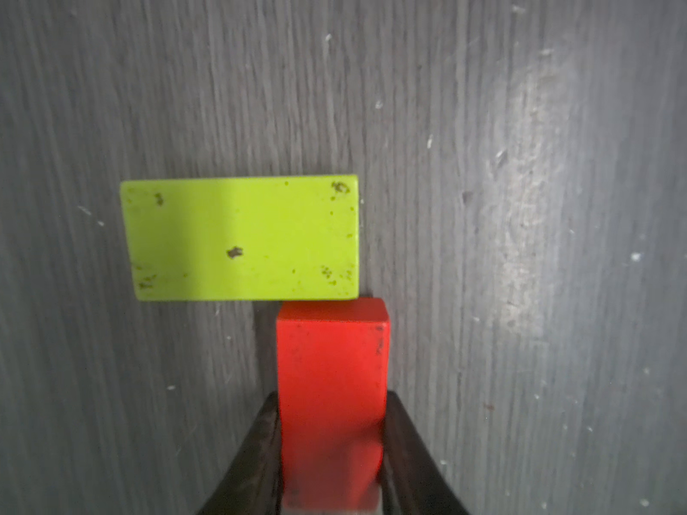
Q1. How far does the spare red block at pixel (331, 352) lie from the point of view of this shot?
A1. 7.5 cm.

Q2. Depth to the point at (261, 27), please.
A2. 7.2 cm.

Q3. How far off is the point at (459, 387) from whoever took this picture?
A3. 9.5 cm.

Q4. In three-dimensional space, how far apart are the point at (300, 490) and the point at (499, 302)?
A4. 7.7 cm.

